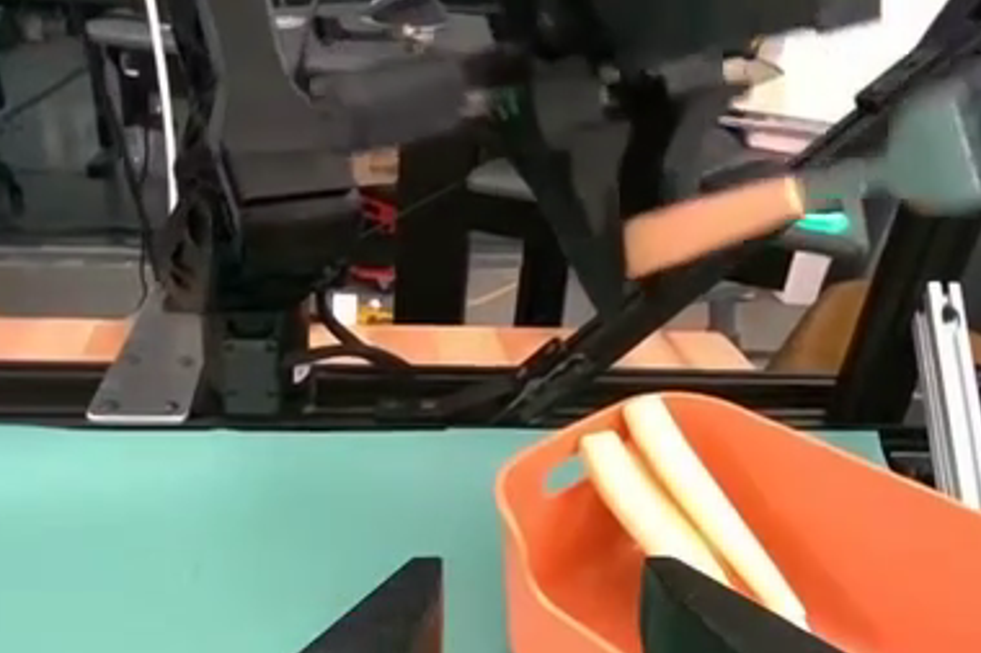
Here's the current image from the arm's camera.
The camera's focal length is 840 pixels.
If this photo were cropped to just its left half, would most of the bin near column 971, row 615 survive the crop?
no
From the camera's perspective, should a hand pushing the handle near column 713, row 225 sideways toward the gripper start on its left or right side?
right
